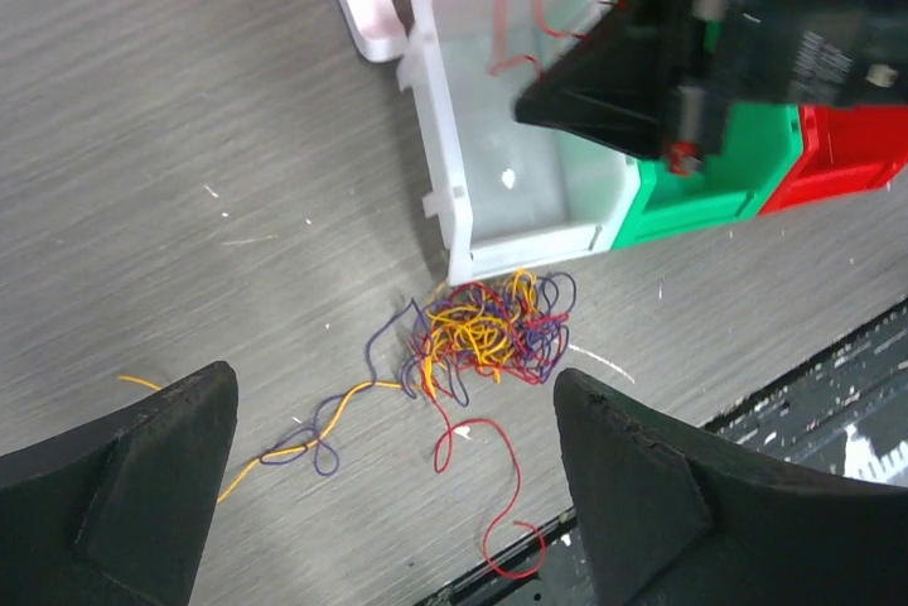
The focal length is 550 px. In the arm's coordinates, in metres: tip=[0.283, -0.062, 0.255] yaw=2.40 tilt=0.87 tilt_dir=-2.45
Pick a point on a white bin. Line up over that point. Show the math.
White bin: pixel (534, 188)
Where the gripper would land: (341, 327)
Offset right in the image ≈ 0.141 m
Offset up in the image ≈ 0.102 m
Image right, in the arm's axes = (cos(yaw), sin(yaw)) = (cos(2.40), sin(2.40)) = (-0.737, 0.675)
Image up, in the arm's axes = (-sin(yaw), cos(yaw)) = (-0.675, -0.737)
Move = offset right · image right + offset up · image up = 0.141 · (-0.737, 0.675) + 0.102 · (-0.675, -0.737) = (-0.173, 0.020) m
Goal = tip + move = (0.283, -0.062) + (-0.173, 0.020) = (0.110, -0.042) m
Distance to move = √((-0.173)² + 0.020²) = 0.174 m
Lined up to begin with (within 0.02 m)? 0.174 ≥ 0.02, so no
